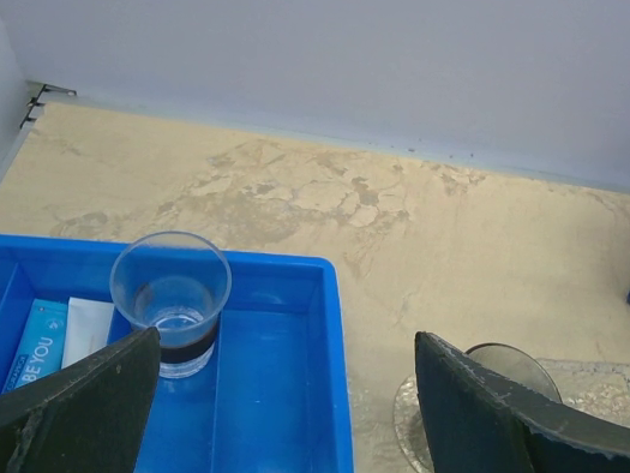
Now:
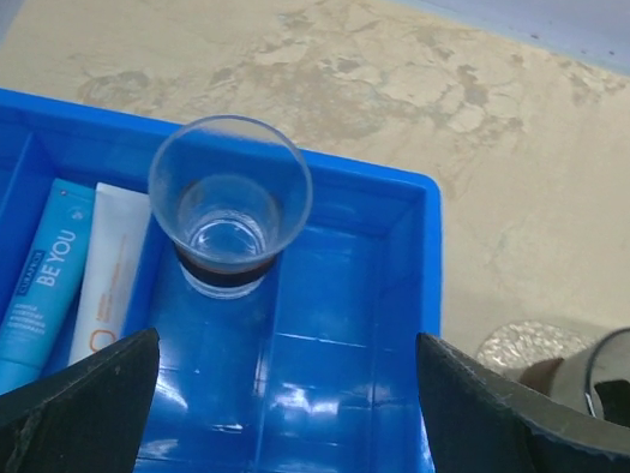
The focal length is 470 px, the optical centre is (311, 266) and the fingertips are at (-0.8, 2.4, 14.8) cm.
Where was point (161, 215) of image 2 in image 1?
[121, 306]
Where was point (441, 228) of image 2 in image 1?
[338, 295]
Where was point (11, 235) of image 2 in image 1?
[0, 346]
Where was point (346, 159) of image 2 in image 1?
[261, 253]
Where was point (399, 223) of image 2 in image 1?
[312, 299]
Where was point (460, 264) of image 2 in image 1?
[372, 328]
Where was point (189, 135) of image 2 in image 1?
[137, 248]
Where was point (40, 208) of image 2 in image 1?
[22, 323]
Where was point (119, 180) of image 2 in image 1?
[87, 294]
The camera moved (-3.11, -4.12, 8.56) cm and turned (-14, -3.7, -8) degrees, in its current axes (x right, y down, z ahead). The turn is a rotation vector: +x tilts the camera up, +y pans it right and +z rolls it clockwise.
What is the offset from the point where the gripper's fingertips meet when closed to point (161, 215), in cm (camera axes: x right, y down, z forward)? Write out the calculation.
In image 1: (121, 306)
Lens distortion: small
Corrected for the turn = (121, 306) rotated by (14, 3.7, 8) degrees = (157, 166)
Disparity in y = 166 - 215 = -49 px
Pixels from centre = 166 - 266 = -100 px
Depth = (focal length * move down - pixels from centre * move ahead) / disparity = (470 * (-4.12) - (-100) * 8.56) / (-49) = (-1936.4 - (-856)) / (-49) = -1080.4 / (-49) = 22.0 cm
Right of the camera = (x - centre x) * depth / focal length = (161 - 311) * 22.0 / 470 = -7.0 cm
Down from the camera = (y - centre y) * depth / focal length = (215 - 266) * 22.0 / 470 = -2.4 cm
Offset = (right, down, depth) - fingertips = (-7.0, -2.4, 22.0) - (-0.8, 2.4, 14.8) = (-6.2, -4.8, 7.2) cm
Between the fingers? no
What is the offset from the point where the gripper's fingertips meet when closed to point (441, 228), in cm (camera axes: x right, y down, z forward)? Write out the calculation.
In image 1: (338, 295)
Lens distortion: small
Corrected for the turn = (338, 295) rotated by (14, 3.7, 8) degrees = (373, 185)
Disparity in x = 373 - 441 = -68 px
Pixels from centre = 373 - 311 = 62 px
Depth = (focal length * move right - pixels from centre * move ahead) / disparity = (470 * (-3.11) - 62 * 8.56) / (-68) = (-1461.7 - 530.72) / (-68) = -1992.42 / (-68) = 29.3 cm
Right of the camera = (x - centre x) * depth / focal length = (441 - 311) * 29.3 / 470 = 8.1 cm
Down from the camera = (y - centre y) * depth / focal length = (228 - 266) * 29.3 / 470 = -2.4 cm
Offset = (right, down, depth) - fingertips = (8.1, -2.4, 29.3) - (-0.8, 2.4, 14.8) = (8.9, -4.8, 14.5) cm
Between the fingers? no
